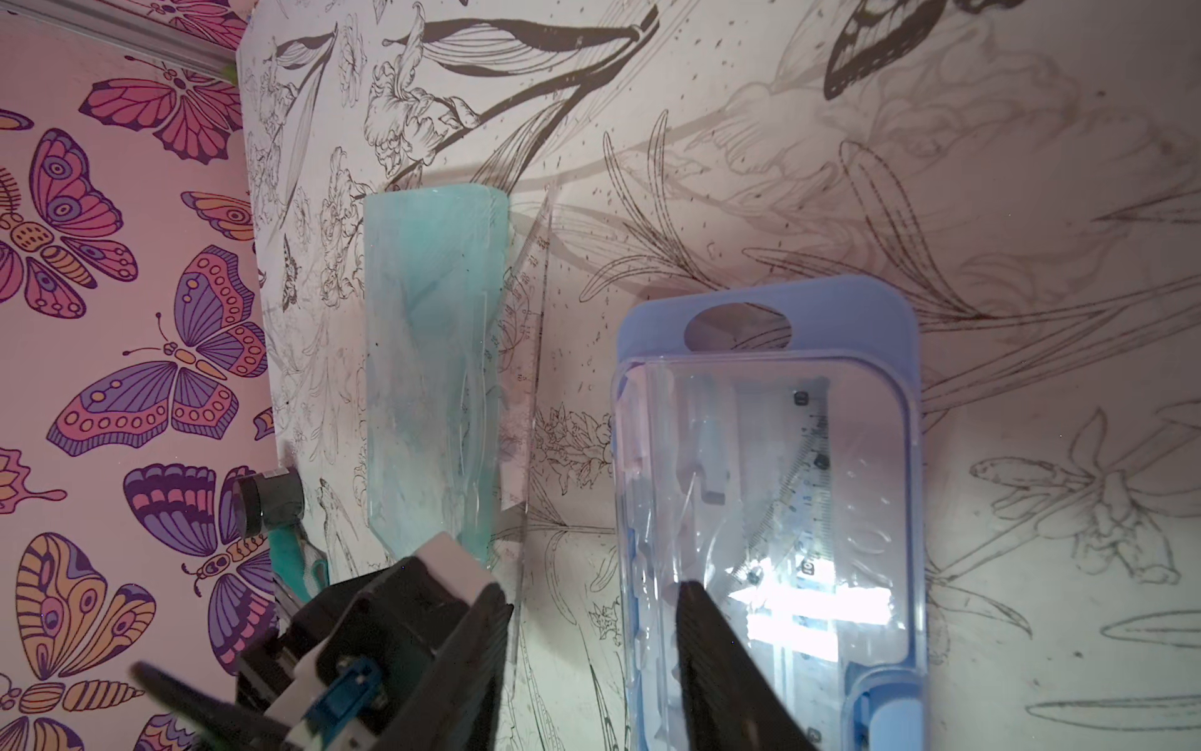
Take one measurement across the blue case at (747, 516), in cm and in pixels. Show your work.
True size ≈ 10.7 cm
Edge pixels: (618, 519), (921, 512)
Apparent size = √((921 − 618)² + (519 − 512)²) = 303 px
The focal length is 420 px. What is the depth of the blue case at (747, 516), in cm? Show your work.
Depth = focal length × true size ÷ apparent size = 420 × 10.7 ÷ 303 = 14.8 cm
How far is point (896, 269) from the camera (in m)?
0.13
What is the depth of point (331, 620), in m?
0.18
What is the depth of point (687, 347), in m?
0.16
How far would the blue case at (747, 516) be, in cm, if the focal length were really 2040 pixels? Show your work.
Depth = focal length × true size ÷ apparent size = 2040 × 10.7 ÷ 303 = 72.0 cm
